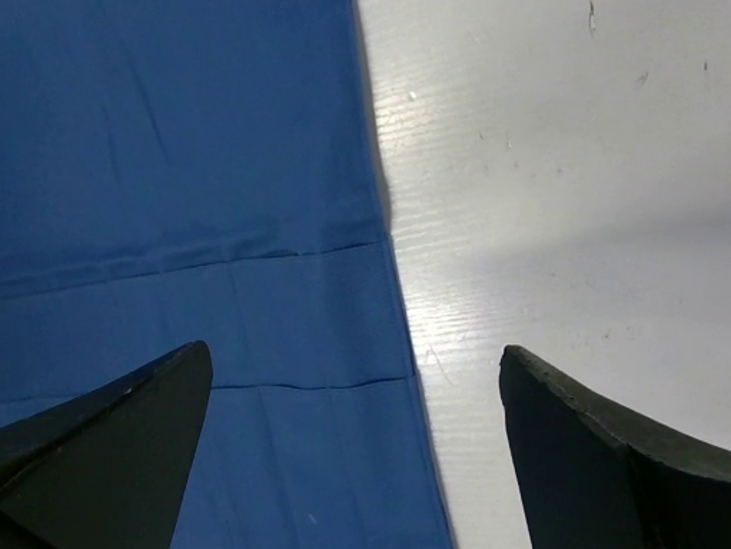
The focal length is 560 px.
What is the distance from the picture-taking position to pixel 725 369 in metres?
0.216

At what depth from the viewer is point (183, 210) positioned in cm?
28.2

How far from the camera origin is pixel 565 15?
0.675 ft

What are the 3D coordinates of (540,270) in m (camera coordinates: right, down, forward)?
(0.072, -0.001, 0.231)

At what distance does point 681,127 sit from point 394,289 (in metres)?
0.129

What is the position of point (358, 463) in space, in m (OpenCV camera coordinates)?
(-0.004, 0.096, 0.283)

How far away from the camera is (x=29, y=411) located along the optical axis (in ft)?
1.173

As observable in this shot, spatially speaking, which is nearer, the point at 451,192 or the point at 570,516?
the point at 570,516

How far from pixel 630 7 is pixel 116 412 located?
208mm

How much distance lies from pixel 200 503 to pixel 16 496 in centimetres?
28.5

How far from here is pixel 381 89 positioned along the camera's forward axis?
0.235m

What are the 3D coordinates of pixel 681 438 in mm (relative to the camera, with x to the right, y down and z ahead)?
(49, 25, 85)

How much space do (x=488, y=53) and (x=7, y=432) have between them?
0.200m

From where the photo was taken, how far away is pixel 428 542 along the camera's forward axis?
0.281 metres

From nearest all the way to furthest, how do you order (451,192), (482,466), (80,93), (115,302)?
(451,192), (482,466), (80,93), (115,302)

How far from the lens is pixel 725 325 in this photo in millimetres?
212

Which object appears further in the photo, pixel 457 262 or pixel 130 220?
pixel 130 220

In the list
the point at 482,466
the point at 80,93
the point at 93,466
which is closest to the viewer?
the point at 93,466

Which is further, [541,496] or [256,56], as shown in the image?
[256,56]

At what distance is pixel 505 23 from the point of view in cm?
21.3

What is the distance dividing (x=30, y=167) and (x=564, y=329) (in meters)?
0.289

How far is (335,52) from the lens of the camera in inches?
9.30

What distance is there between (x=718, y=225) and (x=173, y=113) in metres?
0.239
